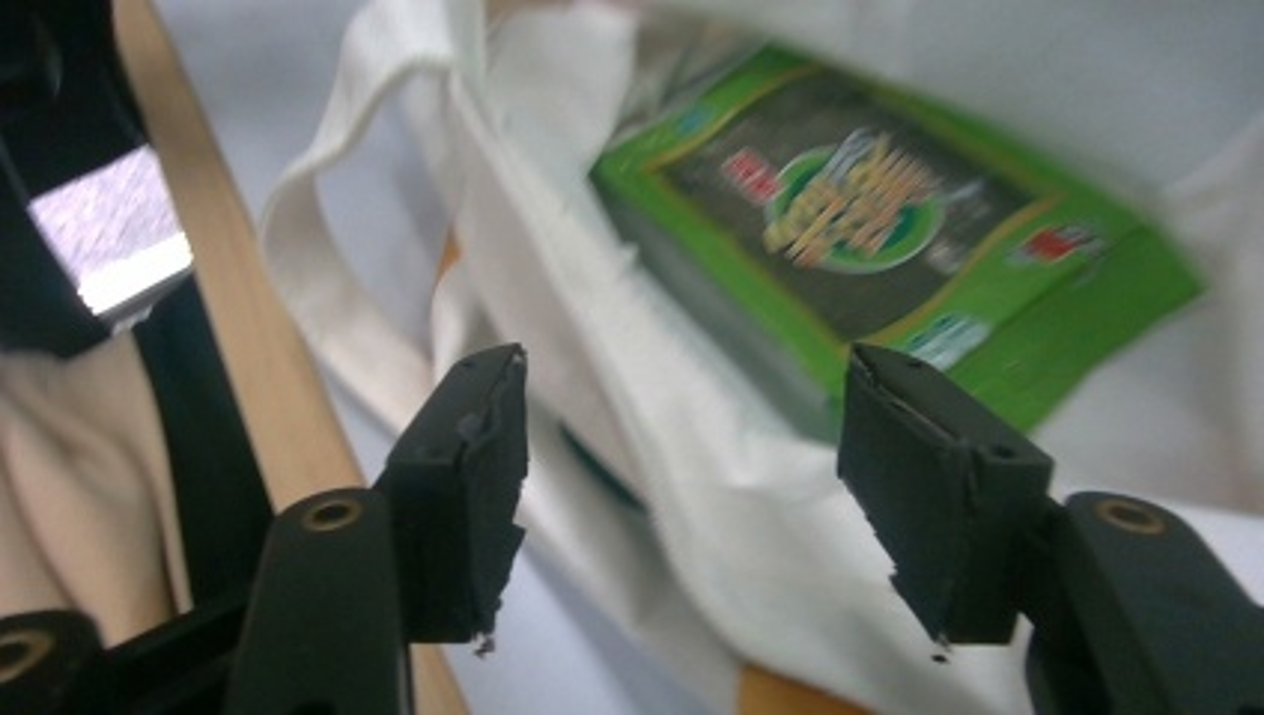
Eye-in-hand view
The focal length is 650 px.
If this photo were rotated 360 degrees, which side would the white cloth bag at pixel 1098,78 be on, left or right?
right
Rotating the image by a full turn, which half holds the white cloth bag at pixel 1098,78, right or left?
right
